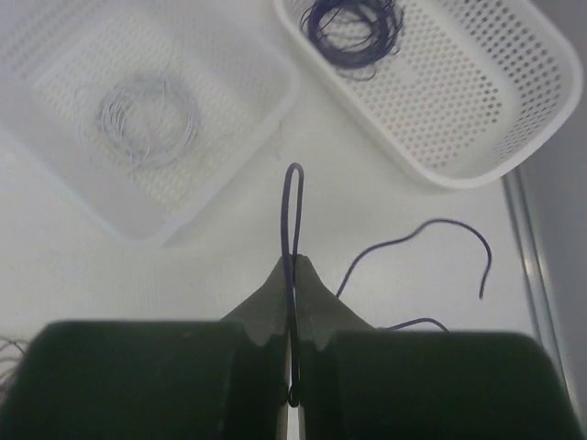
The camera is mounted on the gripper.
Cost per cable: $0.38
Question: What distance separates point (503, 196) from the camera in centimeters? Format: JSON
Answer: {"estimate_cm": 48.5}

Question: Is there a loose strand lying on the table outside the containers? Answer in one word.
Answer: Yes

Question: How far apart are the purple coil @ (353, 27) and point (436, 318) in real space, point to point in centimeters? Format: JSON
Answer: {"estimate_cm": 41.5}

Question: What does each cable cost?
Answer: $0.38 per cable

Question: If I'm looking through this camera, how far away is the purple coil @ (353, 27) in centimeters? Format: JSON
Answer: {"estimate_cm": 50.1}

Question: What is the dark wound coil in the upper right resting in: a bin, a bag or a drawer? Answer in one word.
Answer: Bin

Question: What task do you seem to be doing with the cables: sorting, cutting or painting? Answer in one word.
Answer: Sorting

